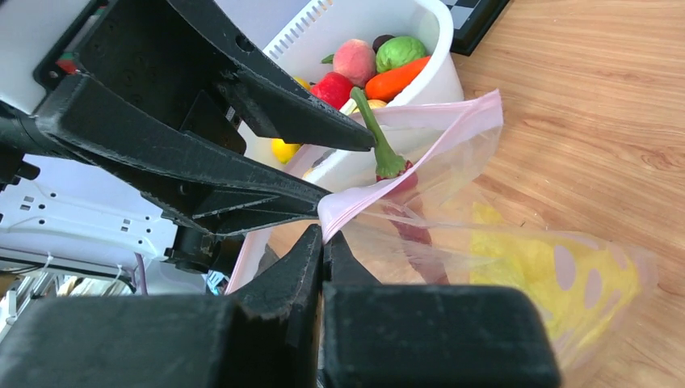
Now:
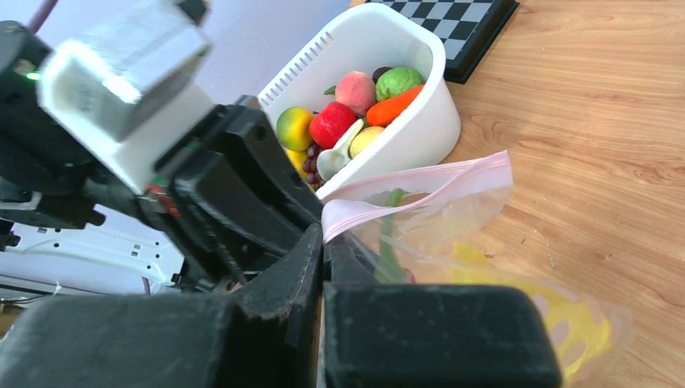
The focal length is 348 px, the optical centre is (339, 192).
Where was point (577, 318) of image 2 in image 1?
[573, 303]
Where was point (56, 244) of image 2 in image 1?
[41, 221]
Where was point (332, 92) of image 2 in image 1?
[330, 61]
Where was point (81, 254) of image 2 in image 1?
[68, 229]
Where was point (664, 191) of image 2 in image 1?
[671, 178]
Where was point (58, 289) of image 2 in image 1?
[50, 260]
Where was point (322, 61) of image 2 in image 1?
[320, 27]
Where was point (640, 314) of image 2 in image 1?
[636, 300]
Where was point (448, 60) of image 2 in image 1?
[455, 30]
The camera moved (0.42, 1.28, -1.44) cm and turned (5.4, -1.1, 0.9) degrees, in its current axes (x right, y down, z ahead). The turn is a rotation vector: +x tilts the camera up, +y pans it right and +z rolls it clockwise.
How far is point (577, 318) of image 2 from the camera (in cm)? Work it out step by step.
In image 1: (573, 303)
Lens distortion: small
With the camera's turn undone = (573, 303) rotated by (-5.4, 1.1, -0.9) degrees = (593, 338)
Disparity in y = 338 - 318 = 20 px
Pixels from centre = 338 - 192 = 146 px
Depth = (focal length · move down - pixels from centre · move ahead) / disparity = (348 · 1.28 - 146 · (-1.44)) / 20 = (445.44 - (-210.24)) / 20 = 655.68 / 20 = 32.8 cm
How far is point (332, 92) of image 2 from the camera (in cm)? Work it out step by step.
In image 1: (330, 61)
Lens distortion: small
With the camera's turn undone = (330, 61) rotated by (-5.4, 1.1, -0.9) degrees = (335, 97)
Disparity in y = 97 - 92 = 5 px, too small to triangulate
Depth by eye ≈ 61.3 cm
